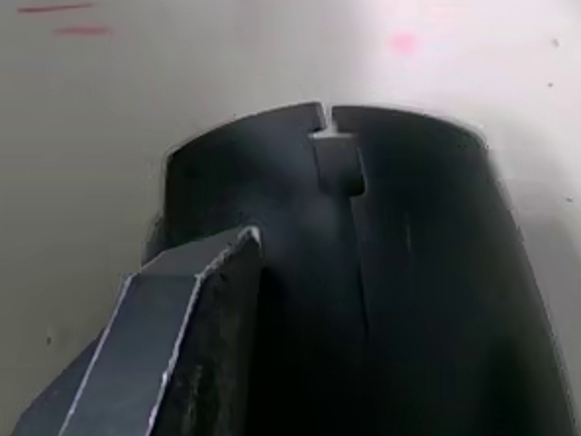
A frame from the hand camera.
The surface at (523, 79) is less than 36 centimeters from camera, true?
yes

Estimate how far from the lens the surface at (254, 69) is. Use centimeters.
approximately 19 centimeters

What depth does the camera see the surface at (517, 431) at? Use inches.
approximately 4 inches

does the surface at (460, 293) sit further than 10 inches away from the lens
no

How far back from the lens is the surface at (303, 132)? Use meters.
approximately 0.12 meters

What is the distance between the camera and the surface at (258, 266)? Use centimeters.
approximately 10 centimeters

